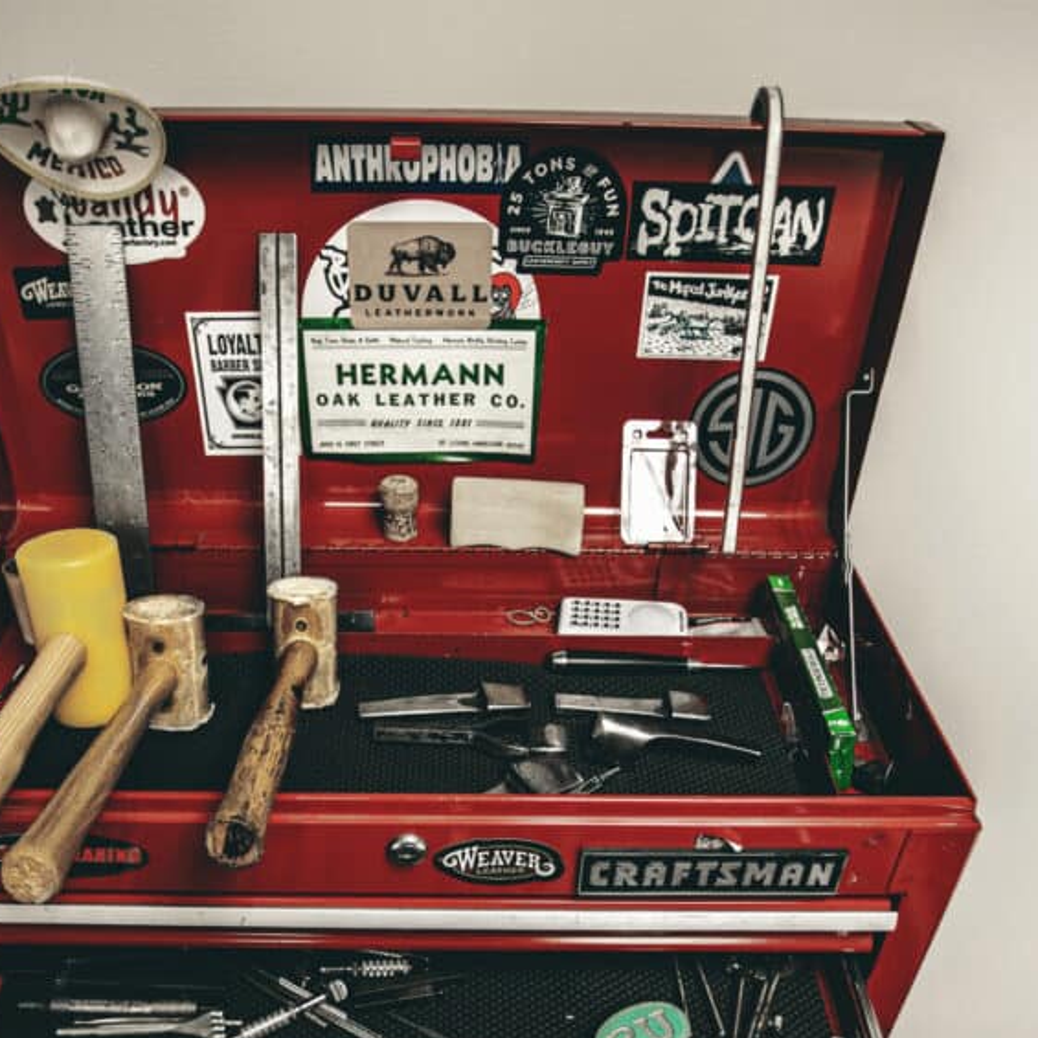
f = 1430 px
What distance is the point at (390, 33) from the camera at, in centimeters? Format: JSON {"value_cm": 95.4}
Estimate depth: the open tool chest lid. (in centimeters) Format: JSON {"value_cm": 99.1}
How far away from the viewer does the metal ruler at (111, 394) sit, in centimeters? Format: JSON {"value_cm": 98.8}
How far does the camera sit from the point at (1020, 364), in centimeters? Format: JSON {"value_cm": 104.0}
